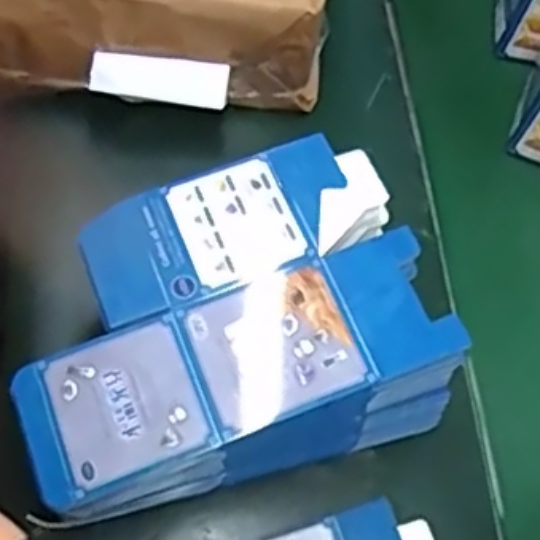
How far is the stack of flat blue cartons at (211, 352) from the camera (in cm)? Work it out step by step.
Edge pixels: (24, 445), (456, 316)
Actual span: about 28.3 cm
Span in the image = sqrt((456 - 24)^2 + (445 - 316)^2) = 451 px
Focal length: about 890 px
Distance = focal length * actual span / span in the image = 890 * 28.3 / 451 = 55.8 cm
